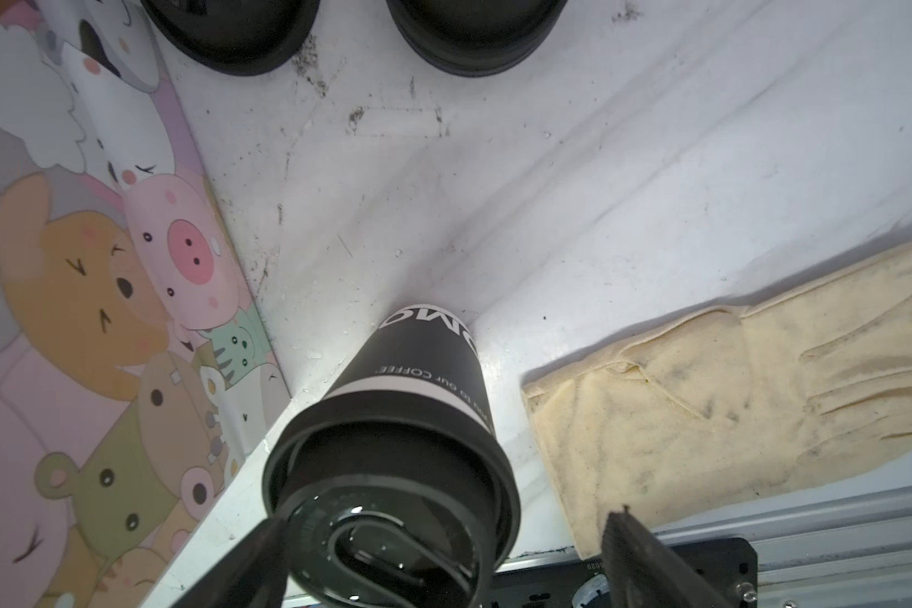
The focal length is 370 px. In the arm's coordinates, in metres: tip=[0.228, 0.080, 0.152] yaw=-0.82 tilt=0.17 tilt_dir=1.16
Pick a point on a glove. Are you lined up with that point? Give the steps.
Glove: at (752, 391)
Spot straight below the gripper: (454, 335)
Gap right in the image ≈ 0.177 m
Gap up in the image ≈ -0.027 m
Image right, in the arm's axes = (cos(yaw), sin(yaw)) = (cos(-0.82), sin(-0.82)) = (0.682, -0.731)
Image up, in the arm's axes = (-sin(yaw), cos(yaw)) = (0.731, 0.682)
Move = gap right × image right + gap up × image up = 0.177 × (0.682, -0.731) + (-0.027) × (0.731, 0.682) = (0.101, -0.148) m
Target = tip + move = (0.228, 0.080) + (0.101, -0.148) = (0.329, -0.068) m
Distance to move = √(0.101² + (-0.148)²) = 0.179 m
Lined up (within 0.02 m)? 0.179 ≥ 0.02, so no
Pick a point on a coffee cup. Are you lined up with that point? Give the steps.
Coffee cup: at (423, 369)
Spot straight below the gripper: (454, 335)
Gap right in the image ≈ -0.008 m
Gap up in the image ≈ 0.024 m, after correcting for the viewing angle (in raw pixels, the point is below the landing spot)
Image right, in the arm's axes = (cos(yaw), sin(yaw)) = (cos(-0.82), sin(-0.82)) = (0.682, -0.731)
Image up, in the arm's axes = (-sin(yaw), cos(yaw)) = (0.731, 0.682)
Move = gap right × image right + gap up × image up = -0.008 × (0.682, -0.731) + 0.024 × (0.731, 0.682) = (0.012, 0.022) m
Target = tip + move = (0.228, 0.080) + (0.012, 0.022) = (0.240, 0.102) m
Distance to move = √(0.012² + 0.022²) = 0.025 m
Lined up (within 0.02 m)? 0.025 ≥ 0.02, so no
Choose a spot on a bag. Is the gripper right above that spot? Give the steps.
Bag: at (62, 288)
Spot straight below the gripper: (454, 335)
Gap right in the image ≈ -0.121 m
Gap up in the image ≈ 0.050 m
Image right, in the arm's axes = (cos(yaw), sin(yaw)) = (cos(-0.82), sin(-0.82)) = (0.682, -0.731)
Image up, in the arm's axes = (-sin(yaw), cos(yaw)) = (0.731, 0.682)
Move = gap right × image right + gap up × image up = -0.121 × (0.682, -0.731) + 0.050 × (0.731, 0.682) = (-0.046, 0.123) m
Target = tip + move = (0.228, 0.080) + (-0.046, 0.123) = (0.182, 0.203) m
Distance to move = √((-0.046)² + 0.123²) = 0.131 m
Lined up (within 0.02 m)? 0.131 ≥ 0.02, so no
